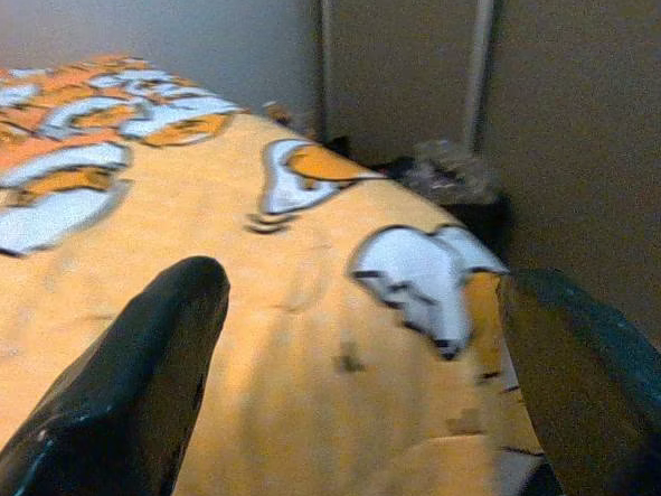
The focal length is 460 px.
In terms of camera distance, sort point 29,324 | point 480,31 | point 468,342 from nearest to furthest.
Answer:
point 29,324 → point 468,342 → point 480,31

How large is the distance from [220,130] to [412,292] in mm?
366

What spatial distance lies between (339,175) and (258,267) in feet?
0.540

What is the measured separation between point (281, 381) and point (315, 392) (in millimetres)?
25

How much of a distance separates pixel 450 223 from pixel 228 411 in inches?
10.45

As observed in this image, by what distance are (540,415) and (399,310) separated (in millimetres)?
255

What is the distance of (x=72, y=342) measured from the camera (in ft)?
0.920

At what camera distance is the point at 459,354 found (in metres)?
0.351

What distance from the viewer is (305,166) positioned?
19.07 inches

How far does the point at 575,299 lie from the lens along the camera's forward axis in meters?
0.083

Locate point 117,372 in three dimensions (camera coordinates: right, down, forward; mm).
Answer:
(-28, 17, 61)

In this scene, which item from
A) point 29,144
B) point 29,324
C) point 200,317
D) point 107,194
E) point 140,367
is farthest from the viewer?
point 29,144

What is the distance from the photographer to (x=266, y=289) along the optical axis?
1.080ft

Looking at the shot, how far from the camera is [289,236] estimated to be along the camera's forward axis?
0.378 metres

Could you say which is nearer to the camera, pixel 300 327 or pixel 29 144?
pixel 300 327

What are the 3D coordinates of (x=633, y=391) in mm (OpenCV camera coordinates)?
(41, 19, 62)

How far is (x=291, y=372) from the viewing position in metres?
0.297

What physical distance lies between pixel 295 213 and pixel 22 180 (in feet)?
1.001

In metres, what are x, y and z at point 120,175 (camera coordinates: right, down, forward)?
(-0.222, -0.077, 0.479)

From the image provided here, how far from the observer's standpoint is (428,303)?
1.154 ft

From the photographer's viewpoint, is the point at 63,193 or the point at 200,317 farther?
the point at 63,193

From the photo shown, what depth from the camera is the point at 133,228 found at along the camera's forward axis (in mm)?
387

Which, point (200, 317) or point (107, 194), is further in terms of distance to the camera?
point (107, 194)
